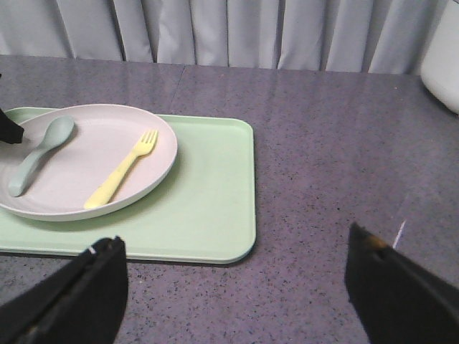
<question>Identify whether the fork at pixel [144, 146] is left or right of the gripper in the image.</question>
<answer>left</answer>
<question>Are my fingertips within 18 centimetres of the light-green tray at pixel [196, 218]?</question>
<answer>no</answer>
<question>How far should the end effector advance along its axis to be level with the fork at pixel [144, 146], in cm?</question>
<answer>36.1 centimetres</answer>
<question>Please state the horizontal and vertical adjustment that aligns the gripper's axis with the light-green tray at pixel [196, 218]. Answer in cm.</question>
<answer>3.8 centimetres left, 12.1 centimetres down</answer>
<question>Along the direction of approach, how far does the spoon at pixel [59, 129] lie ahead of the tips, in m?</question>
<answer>0.375 metres</answer>
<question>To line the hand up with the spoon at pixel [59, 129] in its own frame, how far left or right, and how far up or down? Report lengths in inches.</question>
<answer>9.3 inches left, 2.2 inches down</answer>
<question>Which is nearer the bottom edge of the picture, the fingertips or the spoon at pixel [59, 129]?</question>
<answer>the fingertips</answer>
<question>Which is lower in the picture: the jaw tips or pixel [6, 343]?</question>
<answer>pixel [6, 343]</answer>
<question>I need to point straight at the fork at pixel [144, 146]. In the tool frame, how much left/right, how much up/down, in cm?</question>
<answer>11.9 centimetres left, 7.6 centimetres down</answer>
